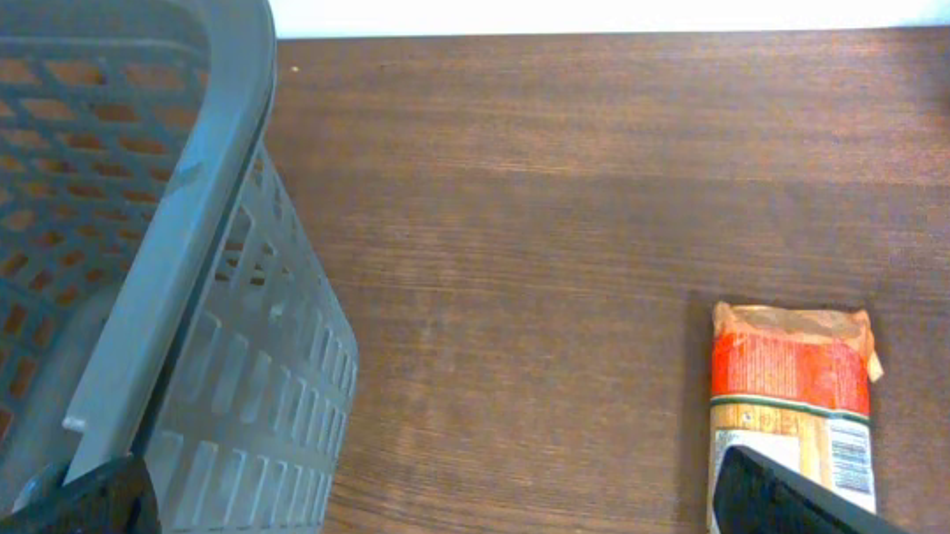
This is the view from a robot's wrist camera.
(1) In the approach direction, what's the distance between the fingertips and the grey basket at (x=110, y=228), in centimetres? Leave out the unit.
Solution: 29.0
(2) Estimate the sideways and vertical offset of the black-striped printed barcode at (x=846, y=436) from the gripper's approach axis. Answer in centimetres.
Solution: 22.8 to the right, 14.5 down
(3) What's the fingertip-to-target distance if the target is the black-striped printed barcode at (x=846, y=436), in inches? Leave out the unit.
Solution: 12.7
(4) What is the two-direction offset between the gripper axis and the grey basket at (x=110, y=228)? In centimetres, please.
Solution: 22.3 to the left, 6.6 down
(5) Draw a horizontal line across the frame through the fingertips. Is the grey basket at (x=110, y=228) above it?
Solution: yes
